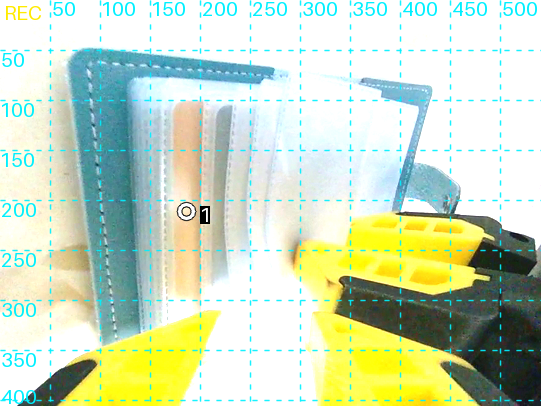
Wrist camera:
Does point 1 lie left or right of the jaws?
left
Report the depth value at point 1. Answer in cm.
9.5 centimetres
